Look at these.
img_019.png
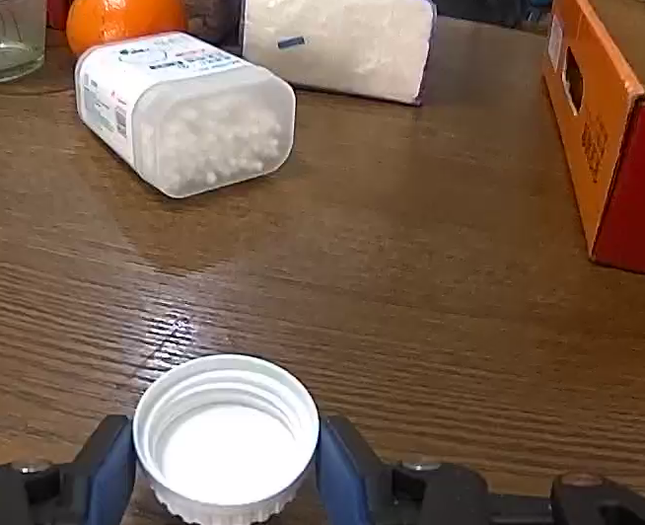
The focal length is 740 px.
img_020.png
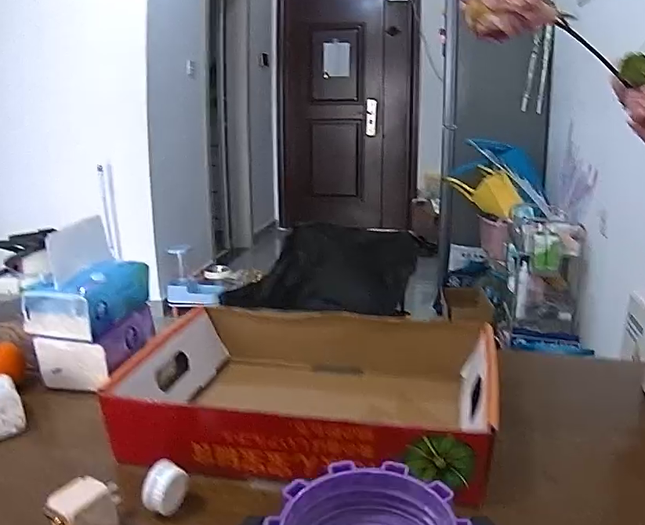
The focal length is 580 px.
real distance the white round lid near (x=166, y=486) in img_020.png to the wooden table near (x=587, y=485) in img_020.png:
34.4 cm
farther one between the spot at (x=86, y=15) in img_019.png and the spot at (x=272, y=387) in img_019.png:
the spot at (x=86, y=15) in img_019.png
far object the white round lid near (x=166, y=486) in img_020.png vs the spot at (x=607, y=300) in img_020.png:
the spot at (x=607, y=300) in img_020.png
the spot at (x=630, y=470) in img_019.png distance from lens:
19.9 cm
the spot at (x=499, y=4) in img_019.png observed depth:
150.5 cm
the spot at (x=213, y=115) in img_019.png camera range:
28.0 cm
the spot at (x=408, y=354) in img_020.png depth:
62.5 cm
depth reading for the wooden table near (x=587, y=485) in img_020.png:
42.8 cm
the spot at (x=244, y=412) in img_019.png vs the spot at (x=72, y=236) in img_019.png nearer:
the spot at (x=244, y=412) in img_019.png
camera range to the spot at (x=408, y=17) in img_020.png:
447.6 cm
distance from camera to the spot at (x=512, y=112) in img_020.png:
292.7 cm
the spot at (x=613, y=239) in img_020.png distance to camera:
170.7 cm
